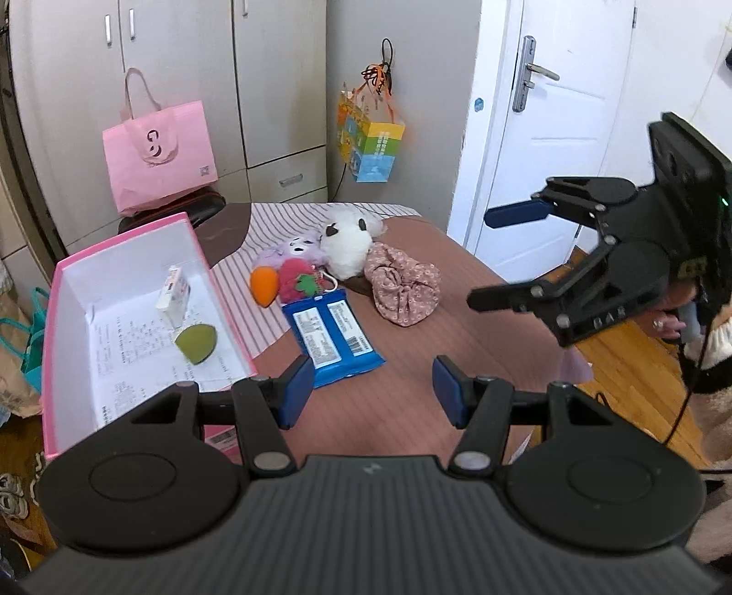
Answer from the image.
Please estimate how far the pink floral scrunchie at pixel (x=405, y=289) lies from the orange sponge at pixel (x=264, y=285). Give it in cm. Say it as you would aloud. Answer: eighteen centimetres
which of the small white packet at pixel (x=174, y=298) and the purple plush at pixel (x=298, y=248) does the camera see from farther away Answer: the purple plush
Depth to the orange sponge at pixel (x=264, y=285), please. Give it in cm. Say it as you would aloud. Answer: forty-two centimetres
As seen in the photo, which lies farther from the camera: the pink tote bag at pixel (x=158, y=158) or the pink floral scrunchie at pixel (x=405, y=289)? Answer: the pink tote bag
The blue tissue pack at pixel (x=332, y=332) or the colourful bag at pixel (x=371, y=147): which one is farther away from the camera? Answer: the colourful bag
Let me know the depth of the white door at pixel (x=549, y=137). Give it in cm. Say it as you would aloud. Answer: ninety-two centimetres
Give me the range from the camera to the red plush strawberry at pixel (x=300, y=280). Give it in cm. Say it as you would aloud. Answer: forty-two centimetres
i need the depth for the spot at pixel (x=617, y=79)
Give it in cm. Say it as you would aloud. Answer: ninety centimetres
